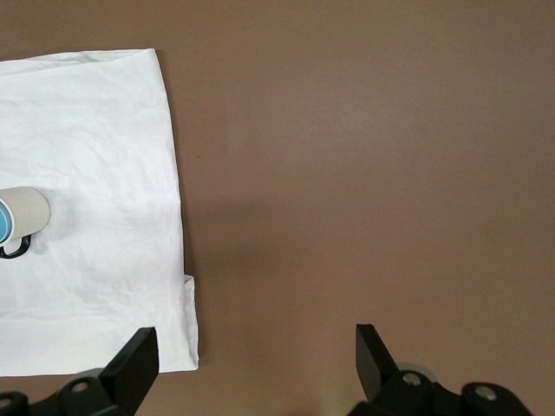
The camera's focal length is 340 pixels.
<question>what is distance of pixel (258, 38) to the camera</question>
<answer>Approximately 22.6 inches.</answer>
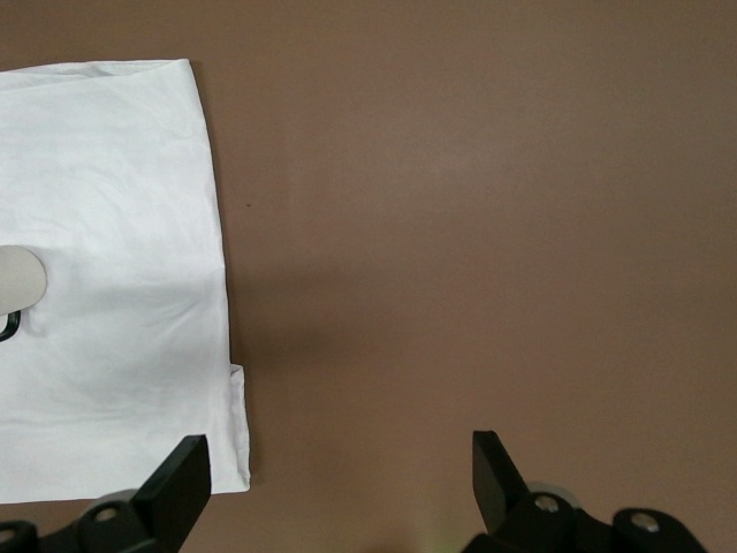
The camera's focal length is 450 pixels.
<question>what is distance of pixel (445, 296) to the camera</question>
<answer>Approximately 24.4 inches.</answer>
